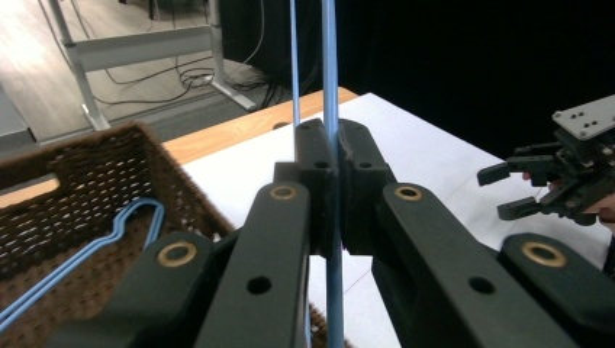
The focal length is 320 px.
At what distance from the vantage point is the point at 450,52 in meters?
1.092

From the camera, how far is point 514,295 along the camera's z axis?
5.1 centimetres

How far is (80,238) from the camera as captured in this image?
34.9 centimetres

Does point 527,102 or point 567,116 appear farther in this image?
point 527,102

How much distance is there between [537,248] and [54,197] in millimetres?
395

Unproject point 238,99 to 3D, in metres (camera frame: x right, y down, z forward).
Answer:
(-0.419, -0.461, 1.953)

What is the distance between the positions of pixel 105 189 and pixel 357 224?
355 mm

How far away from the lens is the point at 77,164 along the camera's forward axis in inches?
12.40

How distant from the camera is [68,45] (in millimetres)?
1379

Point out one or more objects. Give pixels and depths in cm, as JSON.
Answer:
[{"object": "basket", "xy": [87, 167], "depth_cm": 32.4}]

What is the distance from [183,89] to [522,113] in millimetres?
1850

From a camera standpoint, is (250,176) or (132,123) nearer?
(132,123)

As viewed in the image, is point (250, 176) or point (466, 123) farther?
point (466, 123)

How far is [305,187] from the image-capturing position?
83 millimetres

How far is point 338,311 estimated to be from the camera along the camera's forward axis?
0.100 m

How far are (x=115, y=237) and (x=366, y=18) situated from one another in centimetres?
138.1

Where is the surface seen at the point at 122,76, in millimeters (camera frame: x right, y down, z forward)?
(-1208, -642, 2054)

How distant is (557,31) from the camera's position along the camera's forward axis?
0.848m
